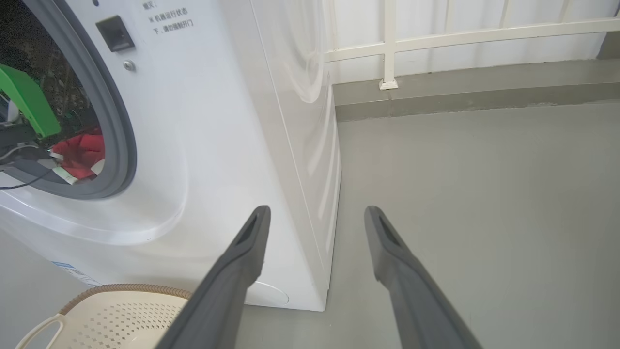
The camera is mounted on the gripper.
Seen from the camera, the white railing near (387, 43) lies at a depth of 80.9 centimeters.
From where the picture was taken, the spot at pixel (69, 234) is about 35.5 centimeters away.
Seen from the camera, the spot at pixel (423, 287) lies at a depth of 6.5 centimeters.
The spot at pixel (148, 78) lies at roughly 18.1 centimeters from the camera.
